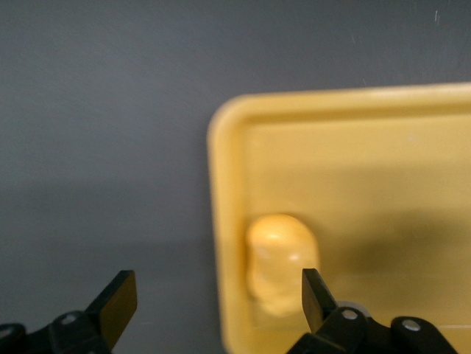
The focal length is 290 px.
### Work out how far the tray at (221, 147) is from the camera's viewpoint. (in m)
Relative to the camera, the tray at (221, 147) sits at a depth of 0.246 meters.

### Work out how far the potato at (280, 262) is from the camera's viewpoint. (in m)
Relative to the camera, the potato at (280, 262) sits at a depth of 0.237 meters.

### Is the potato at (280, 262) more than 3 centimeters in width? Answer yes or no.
Yes.

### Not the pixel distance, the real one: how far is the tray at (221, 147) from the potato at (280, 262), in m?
From the tray at (221, 147) to the potato at (280, 262) it is 0.108 meters.

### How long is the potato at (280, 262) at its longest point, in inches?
Lengthwise, the potato at (280, 262) comes in at around 3.4 inches.

